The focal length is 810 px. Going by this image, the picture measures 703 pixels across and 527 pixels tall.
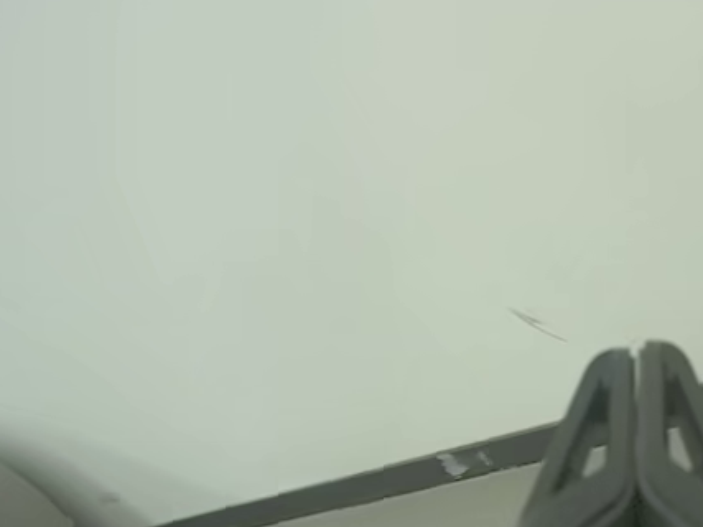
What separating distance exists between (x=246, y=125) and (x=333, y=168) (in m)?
0.081

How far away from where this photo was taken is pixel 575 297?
74.1cm

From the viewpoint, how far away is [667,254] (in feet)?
2.215

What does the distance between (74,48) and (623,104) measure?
473mm

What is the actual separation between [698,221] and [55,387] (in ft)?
2.703

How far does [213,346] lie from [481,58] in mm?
480

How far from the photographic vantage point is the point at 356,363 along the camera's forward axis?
904 mm

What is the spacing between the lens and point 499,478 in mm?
905

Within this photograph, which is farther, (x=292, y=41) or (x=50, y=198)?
(x=50, y=198)

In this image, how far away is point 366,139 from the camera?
732 mm

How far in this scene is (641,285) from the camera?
70.5 cm

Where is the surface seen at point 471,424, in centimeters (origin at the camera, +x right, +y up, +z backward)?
(13.0, -17.6, -89.7)

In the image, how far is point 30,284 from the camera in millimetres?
1019

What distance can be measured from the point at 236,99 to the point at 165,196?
0.486 ft

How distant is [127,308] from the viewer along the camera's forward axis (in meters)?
0.983

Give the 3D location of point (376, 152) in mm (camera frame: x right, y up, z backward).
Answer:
(24, 96, -737)

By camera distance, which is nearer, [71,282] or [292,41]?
[292,41]

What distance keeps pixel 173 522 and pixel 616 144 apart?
877mm

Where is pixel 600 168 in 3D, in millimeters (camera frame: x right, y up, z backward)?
(202, 82, -656)

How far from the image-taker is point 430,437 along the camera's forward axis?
93.5 cm
